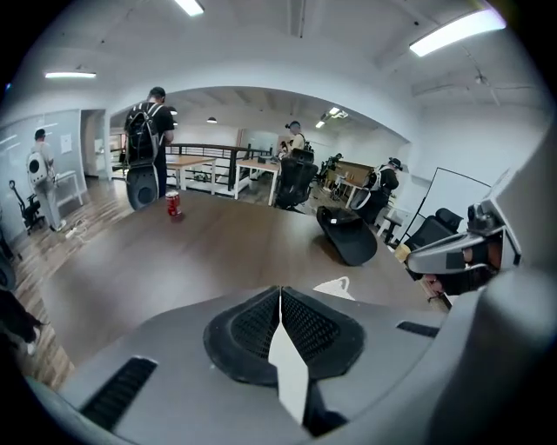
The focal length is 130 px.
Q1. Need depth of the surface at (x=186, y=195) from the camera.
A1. 2 feet.

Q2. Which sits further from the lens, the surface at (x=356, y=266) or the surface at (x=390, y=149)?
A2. The surface at (x=390, y=149).

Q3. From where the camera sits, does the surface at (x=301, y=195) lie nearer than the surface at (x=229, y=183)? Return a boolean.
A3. True

